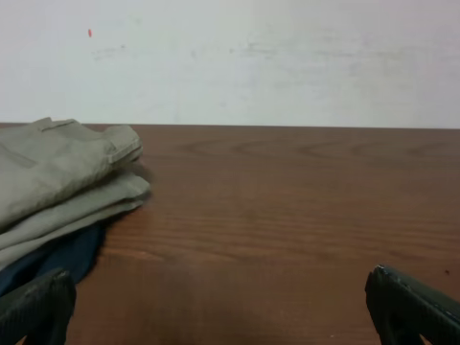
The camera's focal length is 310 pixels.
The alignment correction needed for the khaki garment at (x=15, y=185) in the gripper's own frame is 18.0cm left and 5.6cm down.
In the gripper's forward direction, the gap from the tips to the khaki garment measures 16.7cm.
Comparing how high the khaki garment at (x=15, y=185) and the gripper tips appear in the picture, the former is higher.
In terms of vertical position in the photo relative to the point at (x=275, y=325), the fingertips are further up.
